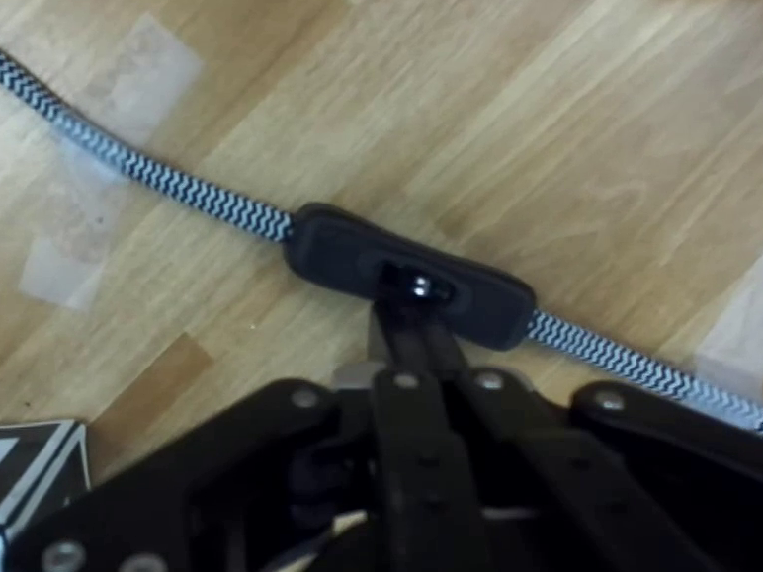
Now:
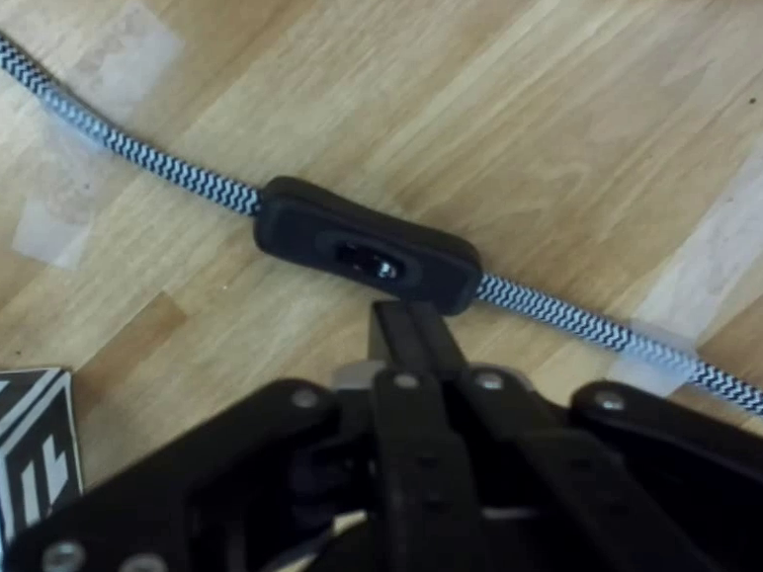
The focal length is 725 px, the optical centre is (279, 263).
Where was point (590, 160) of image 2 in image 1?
[649, 177]
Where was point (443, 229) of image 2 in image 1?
[490, 258]
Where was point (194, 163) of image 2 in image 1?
[221, 185]
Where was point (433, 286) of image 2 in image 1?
[485, 318]
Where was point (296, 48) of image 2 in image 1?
[326, 64]
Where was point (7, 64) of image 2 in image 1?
[15, 85]
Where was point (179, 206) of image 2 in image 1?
[202, 238]
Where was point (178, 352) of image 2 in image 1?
[203, 398]
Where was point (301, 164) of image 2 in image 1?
[334, 189]
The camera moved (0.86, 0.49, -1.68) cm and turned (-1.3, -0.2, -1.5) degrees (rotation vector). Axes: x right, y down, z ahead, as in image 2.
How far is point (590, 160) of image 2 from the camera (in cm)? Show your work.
Match in image 1: (649, 177)
Lens distortion: small
Corrected for the turn = (649, 177) rotated by (1.3, 0.2, 1.5) degrees = (656, 170)
Shift in x = 656 − 590 = 66 px
Pixels from centre = 656 − 279 = 377 px
Depth = (focal length × move right − pixels from centre × move ahead) ÷ shift = (725 × 0.86 − 377 × (-1.68)) ÷ 66 = (623.5 − (-633.36)) ÷ 66 = 1256.86 ÷ 66 = 19.0 cm
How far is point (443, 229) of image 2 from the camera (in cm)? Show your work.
Match in image 1: (490, 258)
Lens distortion: small
Corrected for the turn = (490, 258) rotated by (1.3, 0.2, 1.5) degrees = (493, 247)
Shift in x = 493 − 443 = 50 px
Pixels from centre = 493 − 279 = 214 px
Depth = (focal length × move right − pixels from centre × move ahead) ÷ shift = (725 × 0.86 − 214 × (-1.68)) ÷ 50 = (623.5 − (-359.52)) ÷ 50 = 983.02 ÷ 50 = 19.7 cm
